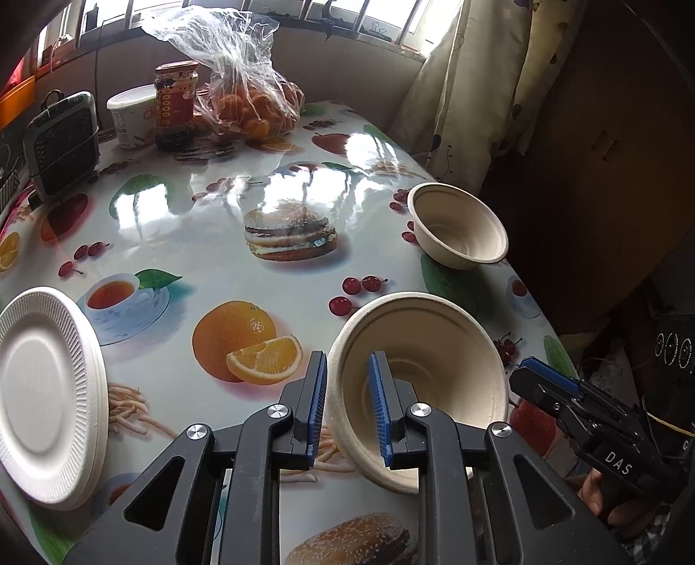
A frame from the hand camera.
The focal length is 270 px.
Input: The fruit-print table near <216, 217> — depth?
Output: The camera is 24.3cm from the fruit-print table near <216, 217>.
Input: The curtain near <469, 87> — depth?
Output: The camera is 40.6cm from the curtain near <469, 87>.
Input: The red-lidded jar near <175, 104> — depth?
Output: The camera is 23.9cm from the red-lidded jar near <175, 104>.
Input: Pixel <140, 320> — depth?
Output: The camera is 16.3cm from pixel <140, 320>.
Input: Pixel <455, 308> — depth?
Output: The camera is 18.7cm from pixel <455, 308>.
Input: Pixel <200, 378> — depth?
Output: The camera is 15.8cm from pixel <200, 378>.
